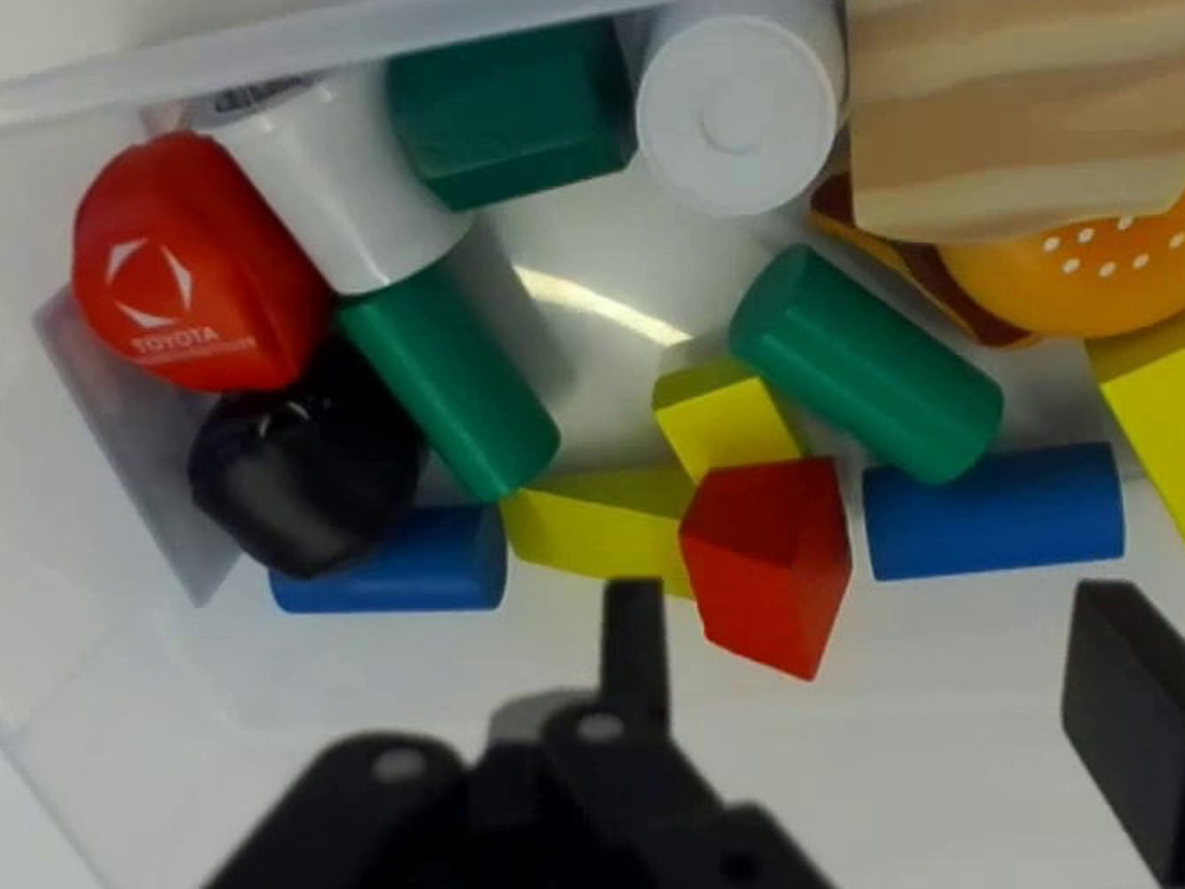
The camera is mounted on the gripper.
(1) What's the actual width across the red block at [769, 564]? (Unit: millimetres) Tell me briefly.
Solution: The span of the red block at [769, 564] from edge to edge is 40 mm.
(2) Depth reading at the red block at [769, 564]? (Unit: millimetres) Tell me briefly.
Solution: Looking through the camera, the red block at [769, 564] is about 287 mm away.
